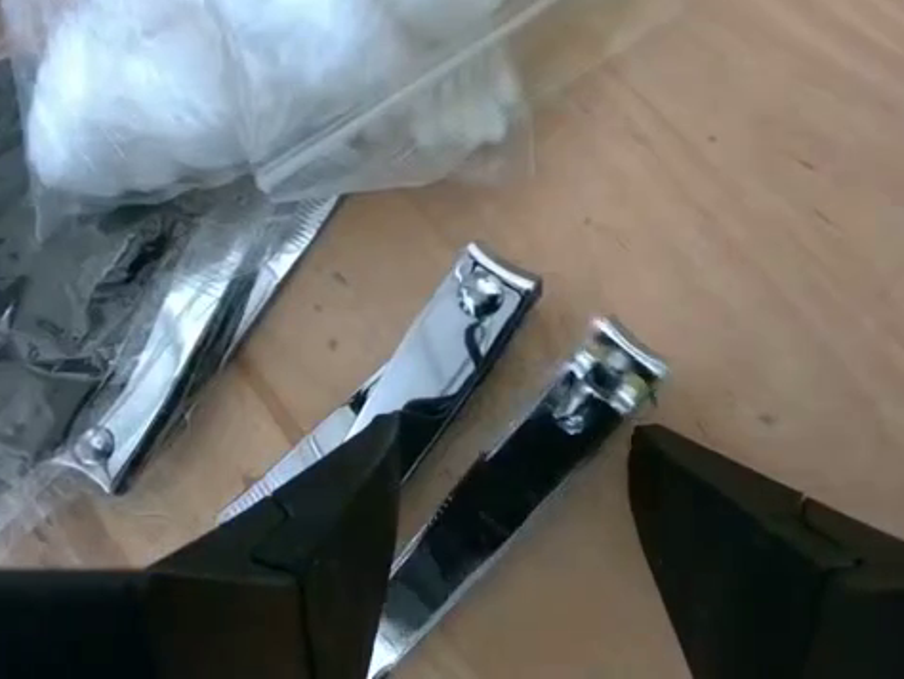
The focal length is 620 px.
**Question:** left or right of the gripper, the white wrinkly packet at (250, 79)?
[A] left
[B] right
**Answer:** A

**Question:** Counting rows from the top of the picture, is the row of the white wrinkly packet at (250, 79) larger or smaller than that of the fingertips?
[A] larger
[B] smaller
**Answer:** B

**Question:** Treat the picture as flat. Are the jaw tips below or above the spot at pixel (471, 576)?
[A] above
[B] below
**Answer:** A

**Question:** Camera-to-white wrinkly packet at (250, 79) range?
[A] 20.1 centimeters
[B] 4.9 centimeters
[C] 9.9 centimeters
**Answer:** C

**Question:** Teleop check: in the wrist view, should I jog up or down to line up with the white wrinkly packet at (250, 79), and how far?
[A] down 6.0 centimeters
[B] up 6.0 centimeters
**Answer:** B

